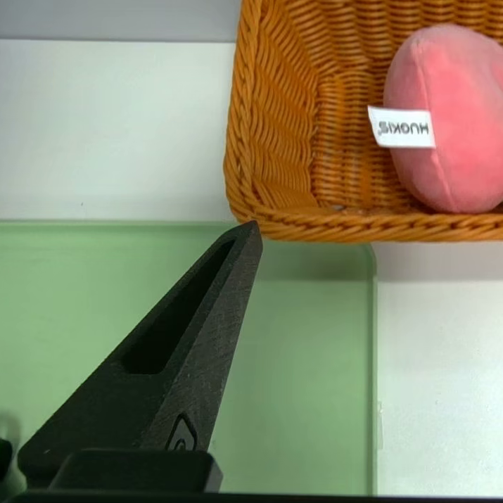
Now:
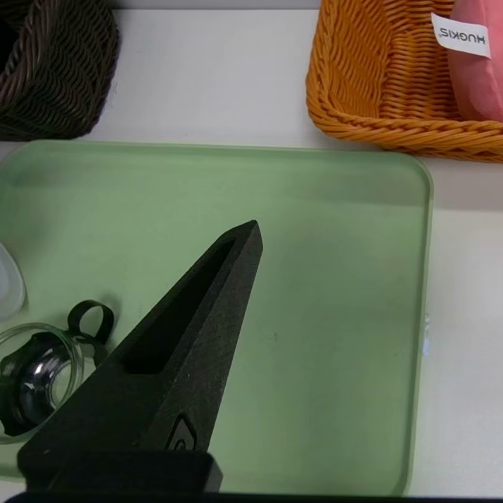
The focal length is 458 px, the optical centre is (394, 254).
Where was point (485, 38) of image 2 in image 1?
[428, 125]
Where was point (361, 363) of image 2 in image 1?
[313, 464]
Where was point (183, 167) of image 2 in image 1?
[82, 245]
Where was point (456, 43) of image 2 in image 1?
[397, 139]
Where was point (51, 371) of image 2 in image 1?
out of view
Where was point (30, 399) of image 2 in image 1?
out of view
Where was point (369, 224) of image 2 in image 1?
[309, 303]
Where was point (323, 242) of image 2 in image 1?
[259, 328]
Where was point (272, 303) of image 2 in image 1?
hidden
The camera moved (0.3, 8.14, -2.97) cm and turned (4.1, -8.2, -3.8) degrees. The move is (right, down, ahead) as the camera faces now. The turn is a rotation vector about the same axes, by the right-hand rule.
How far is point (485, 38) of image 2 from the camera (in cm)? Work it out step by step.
Same point in image 1: (428, 125)
Lens distortion: small
With the camera's turn undone = (428, 125) rotated by (-4.1, 8.2, 3.8) degrees = (501, 162)
Parallax in y = 162 - 38 = 124 px
Pixels from centre = 162 - 254 = -92 px
Depth = (focal length * move down - pixels from centre * move ahead) / parallax = (458 * 8.14 - (-92) * (-2.97)) / 124 = (3728.12 - 273.24) / 124 = 3454.88 / 124 = 27.9 cm
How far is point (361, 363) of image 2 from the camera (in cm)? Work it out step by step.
Same point in image 1: (313, 464)
Lens distortion: small
With the camera's turn undone = (313, 464) rotated by (-4.1, 8.2, 3.8) degrees = (363, 497)
Parallax in y = 497 - 363 = 134 px
Pixels from centre = 497 - 254 = 243 px
Depth = (focal length * move down - pixels from centre * move ahead) / parallax = (458 * 8.14 - 243 * (-2.97)) / 134 = (3728.12 - (-721.71)) / 134 = 4449.83 / 134 = 33.2 cm
